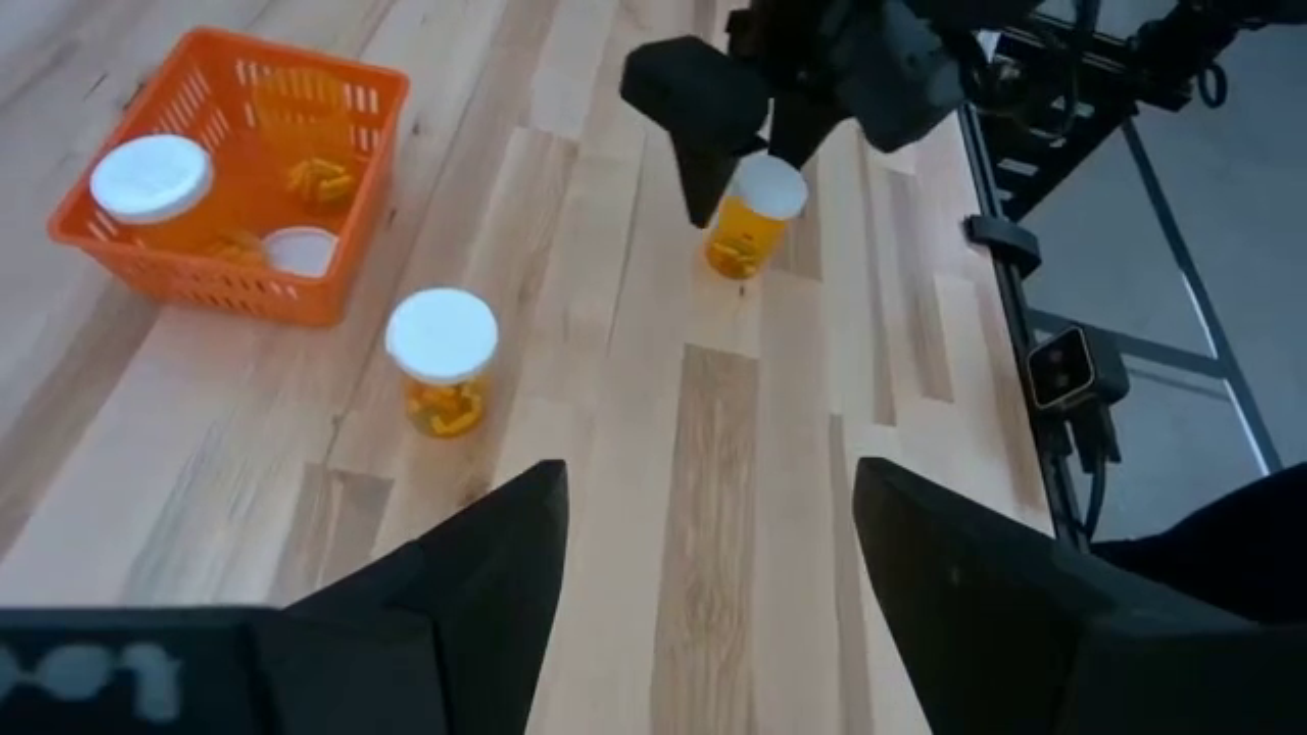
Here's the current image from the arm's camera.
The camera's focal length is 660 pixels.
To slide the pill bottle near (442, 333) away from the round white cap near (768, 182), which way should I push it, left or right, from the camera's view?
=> Left.
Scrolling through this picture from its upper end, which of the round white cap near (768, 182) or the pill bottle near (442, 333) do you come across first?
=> The round white cap.
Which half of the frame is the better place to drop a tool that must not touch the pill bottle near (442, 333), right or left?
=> Right.
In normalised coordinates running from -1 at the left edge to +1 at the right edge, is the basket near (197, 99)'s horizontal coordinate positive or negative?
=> Negative.
